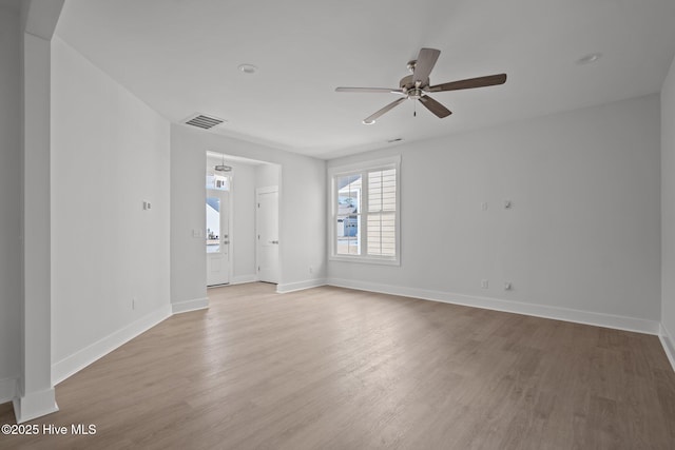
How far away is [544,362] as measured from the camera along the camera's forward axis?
9.93ft

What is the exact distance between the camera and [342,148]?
6273mm

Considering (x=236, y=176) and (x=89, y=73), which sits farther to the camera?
(x=236, y=176)

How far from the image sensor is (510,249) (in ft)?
15.8

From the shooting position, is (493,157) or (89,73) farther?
(493,157)

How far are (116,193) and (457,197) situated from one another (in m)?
4.68

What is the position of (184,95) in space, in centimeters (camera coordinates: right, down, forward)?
(-177, -150, 379)

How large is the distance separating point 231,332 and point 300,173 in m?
3.73

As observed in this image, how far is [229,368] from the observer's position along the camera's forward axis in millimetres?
2891

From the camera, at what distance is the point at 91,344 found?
3037mm

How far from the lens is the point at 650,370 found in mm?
2840

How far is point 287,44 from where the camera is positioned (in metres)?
2.74

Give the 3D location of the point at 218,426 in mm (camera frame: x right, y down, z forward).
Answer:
(-733, 1245, 2033)

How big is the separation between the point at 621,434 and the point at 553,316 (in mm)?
2750

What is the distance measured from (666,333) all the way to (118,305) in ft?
18.7

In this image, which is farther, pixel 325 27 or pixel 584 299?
pixel 584 299

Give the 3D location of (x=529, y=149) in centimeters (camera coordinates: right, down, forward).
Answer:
(272, -107, 464)

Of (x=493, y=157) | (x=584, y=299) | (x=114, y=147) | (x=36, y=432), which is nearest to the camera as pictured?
(x=36, y=432)

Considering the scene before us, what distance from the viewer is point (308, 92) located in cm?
370

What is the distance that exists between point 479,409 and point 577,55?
10.1ft

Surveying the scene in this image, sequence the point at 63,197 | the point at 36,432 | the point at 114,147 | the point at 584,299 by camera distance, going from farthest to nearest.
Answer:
1. the point at 584,299
2. the point at 114,147
3. the point at 63,197
4. the point at 36,432

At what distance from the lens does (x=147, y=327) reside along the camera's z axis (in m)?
4.02

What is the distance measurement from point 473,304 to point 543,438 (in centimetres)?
337
